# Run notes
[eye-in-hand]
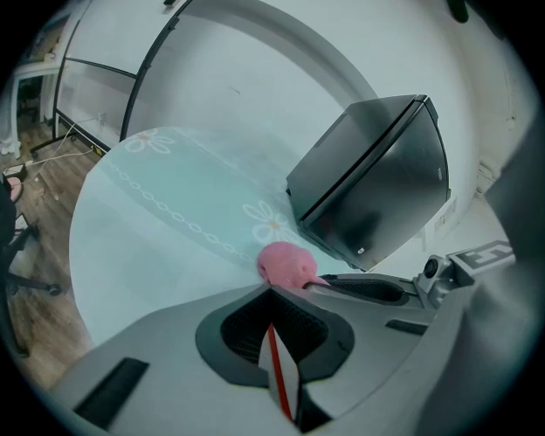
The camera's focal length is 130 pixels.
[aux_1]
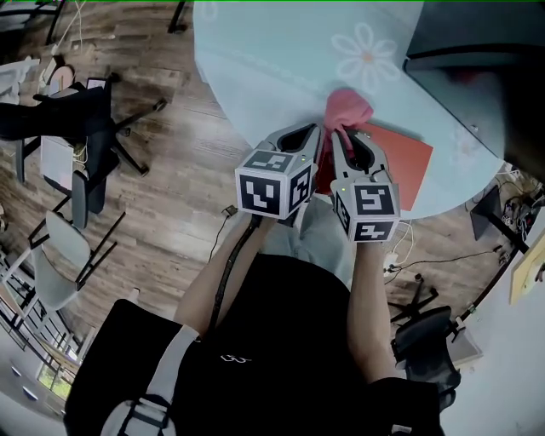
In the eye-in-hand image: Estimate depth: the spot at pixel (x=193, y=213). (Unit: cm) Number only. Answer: 17.4
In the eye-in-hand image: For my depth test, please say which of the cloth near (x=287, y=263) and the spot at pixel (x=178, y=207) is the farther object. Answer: spot at pixel (x=178, y=207)
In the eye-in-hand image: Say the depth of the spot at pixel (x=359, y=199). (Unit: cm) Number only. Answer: 26.6
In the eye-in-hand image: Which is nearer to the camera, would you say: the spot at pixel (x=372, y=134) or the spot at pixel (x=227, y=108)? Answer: spot at pixel (x=372, y=134)
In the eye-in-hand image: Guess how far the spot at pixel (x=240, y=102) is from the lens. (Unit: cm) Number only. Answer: 58.0
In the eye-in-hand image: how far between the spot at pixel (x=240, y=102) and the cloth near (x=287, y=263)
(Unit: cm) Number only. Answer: 84.1
